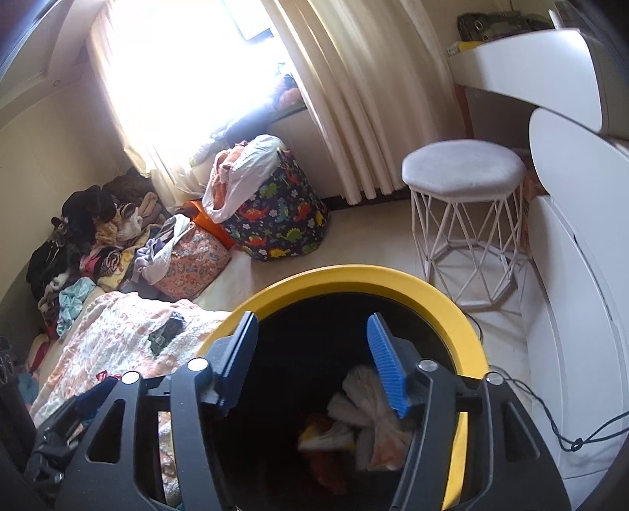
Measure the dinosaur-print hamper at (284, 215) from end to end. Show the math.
Real size ≈ 49.5 cm
Edge pixels: (252, 257), (309, 184)
Size in pixels = √((309 − 252)² + (257 − 184)²) = 93 px
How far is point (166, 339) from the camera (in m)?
0.289
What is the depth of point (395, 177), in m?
1.090
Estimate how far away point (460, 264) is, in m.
0.792
